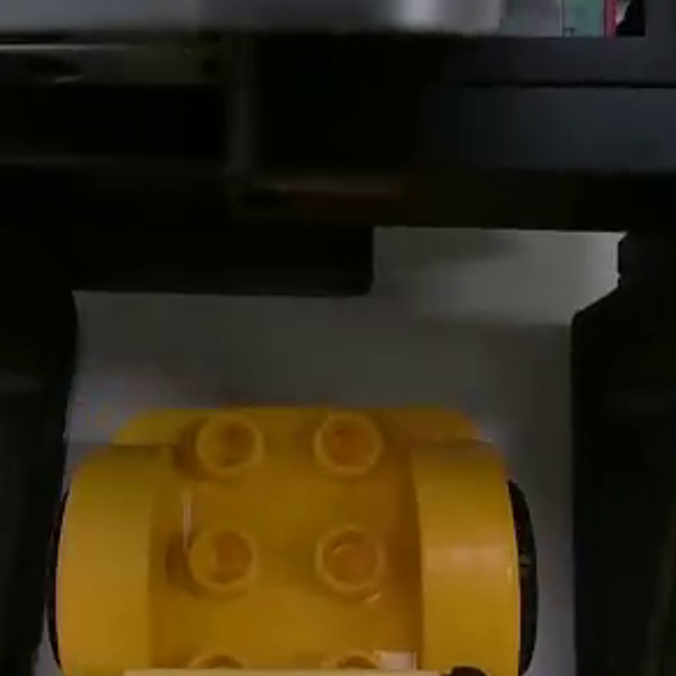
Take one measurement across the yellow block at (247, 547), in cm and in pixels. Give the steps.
True size ≈ 5.5 cm
Edge pixels: (61, 544), (514, 552)
Size in pixels = √((514 - 61)² + (552 - 544)²) = 453 px
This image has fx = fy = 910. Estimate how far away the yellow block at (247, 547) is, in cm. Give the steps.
Depth = focal length × true size / size in pixels = 910 × 5.5 / 453 = 11.0 cm
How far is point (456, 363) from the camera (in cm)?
15.4
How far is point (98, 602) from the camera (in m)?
0.110
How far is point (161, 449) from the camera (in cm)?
12.1
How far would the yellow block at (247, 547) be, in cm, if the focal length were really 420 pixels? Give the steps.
Depth = focal length × true size / size in pixels = 420 × 5.5 / 453 = 5.1 cm
